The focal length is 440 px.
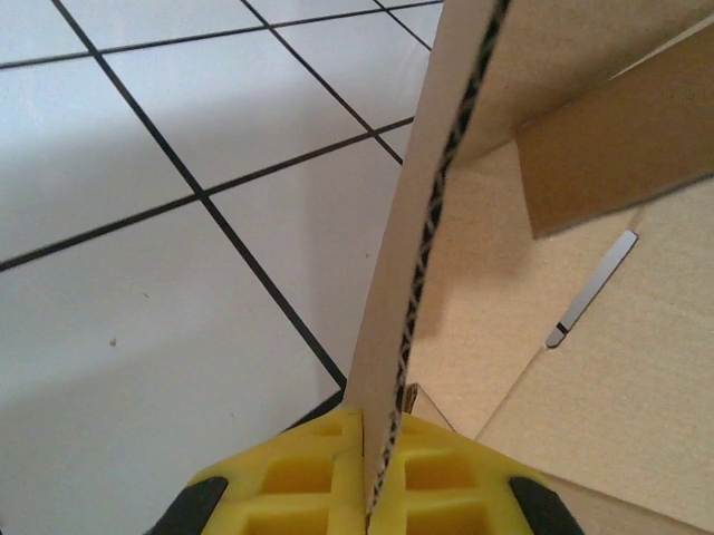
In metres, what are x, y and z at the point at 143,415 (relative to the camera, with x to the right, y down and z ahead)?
(-0.064, 0.044, 0.133)

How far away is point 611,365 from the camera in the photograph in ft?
0.42

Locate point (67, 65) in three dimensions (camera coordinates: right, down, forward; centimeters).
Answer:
(-13.3, -9.5, 20.2)

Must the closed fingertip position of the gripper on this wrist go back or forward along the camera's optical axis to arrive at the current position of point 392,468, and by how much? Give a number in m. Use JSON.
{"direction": "back", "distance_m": 0.027}

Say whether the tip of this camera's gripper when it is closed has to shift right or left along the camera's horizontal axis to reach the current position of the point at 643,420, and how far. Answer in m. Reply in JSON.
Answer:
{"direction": "right", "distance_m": 0.084}

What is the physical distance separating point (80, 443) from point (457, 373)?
10.8 cm

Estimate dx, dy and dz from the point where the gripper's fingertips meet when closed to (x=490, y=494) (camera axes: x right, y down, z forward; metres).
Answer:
(0.017, -0.003, -0.033)

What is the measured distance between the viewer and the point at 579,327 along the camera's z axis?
4.91 inches

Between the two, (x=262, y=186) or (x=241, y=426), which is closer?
(x=241, y=426)

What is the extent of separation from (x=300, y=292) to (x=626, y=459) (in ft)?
0.40

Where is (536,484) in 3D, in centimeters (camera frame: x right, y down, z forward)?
(2.6, 3.1, 6.2)

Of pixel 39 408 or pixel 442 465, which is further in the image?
pixel 39 408

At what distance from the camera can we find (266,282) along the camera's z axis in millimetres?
169

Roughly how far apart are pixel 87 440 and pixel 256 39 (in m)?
0.22

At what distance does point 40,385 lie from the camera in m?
0.13

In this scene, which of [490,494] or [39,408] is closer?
[490,494]

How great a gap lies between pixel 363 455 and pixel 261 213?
0.438ft

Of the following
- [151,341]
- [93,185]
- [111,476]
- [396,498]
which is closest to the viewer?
[396,498]

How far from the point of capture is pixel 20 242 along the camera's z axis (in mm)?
151

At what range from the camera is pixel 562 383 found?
0.13 m

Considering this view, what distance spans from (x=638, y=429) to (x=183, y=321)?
0.489 ft

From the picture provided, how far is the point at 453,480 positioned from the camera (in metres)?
0.07

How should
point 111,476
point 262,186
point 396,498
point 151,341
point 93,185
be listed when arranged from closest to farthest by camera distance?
point 396,498 → point 111,476 → point 151,341 → point 93,185 → point 262,186

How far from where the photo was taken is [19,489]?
115 mm

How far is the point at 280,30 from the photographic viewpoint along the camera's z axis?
0.871 ft

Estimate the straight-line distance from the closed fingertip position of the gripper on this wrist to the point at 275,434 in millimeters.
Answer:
57

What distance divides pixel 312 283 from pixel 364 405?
0.10m
